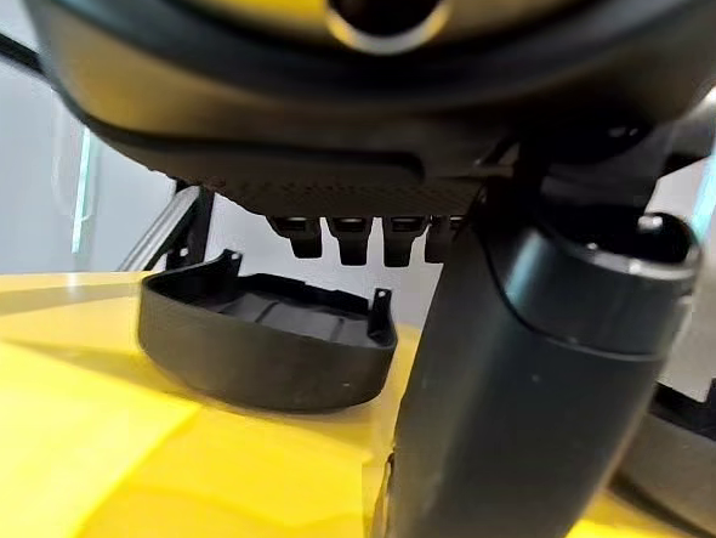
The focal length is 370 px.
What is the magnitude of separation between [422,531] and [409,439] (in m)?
0.015

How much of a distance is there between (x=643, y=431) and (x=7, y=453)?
0.203 meters

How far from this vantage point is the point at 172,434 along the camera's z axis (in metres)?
0.119

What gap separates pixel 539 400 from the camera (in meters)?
0.047

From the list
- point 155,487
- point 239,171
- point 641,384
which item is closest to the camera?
point 641,384

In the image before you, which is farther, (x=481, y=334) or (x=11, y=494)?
(x=11, y=494)

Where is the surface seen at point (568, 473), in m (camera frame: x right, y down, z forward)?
(0.030, 0.029, 0.049)

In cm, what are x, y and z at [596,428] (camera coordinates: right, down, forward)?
(3.2, 2.1, 4.6)

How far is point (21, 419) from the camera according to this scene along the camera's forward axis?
110 mm

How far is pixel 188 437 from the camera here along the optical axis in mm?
119

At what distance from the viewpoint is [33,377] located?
0.133m

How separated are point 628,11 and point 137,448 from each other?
0.461 ft

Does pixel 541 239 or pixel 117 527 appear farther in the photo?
pixel 117 527

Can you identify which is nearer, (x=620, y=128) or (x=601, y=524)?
(x=620, y=128)

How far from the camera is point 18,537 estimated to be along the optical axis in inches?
2.91

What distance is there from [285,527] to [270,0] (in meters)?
0.106

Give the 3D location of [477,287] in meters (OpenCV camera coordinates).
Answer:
(0.018, 0.003, 0.054)

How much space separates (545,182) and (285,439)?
0.120 m

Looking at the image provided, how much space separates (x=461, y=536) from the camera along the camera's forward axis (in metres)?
0.059

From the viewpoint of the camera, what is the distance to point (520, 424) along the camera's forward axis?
4.9 cm

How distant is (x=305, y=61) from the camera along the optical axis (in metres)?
0.044

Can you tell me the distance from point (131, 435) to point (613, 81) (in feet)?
0.466

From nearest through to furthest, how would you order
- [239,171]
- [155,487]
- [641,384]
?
[641,384] → [239,171] → [155,487]
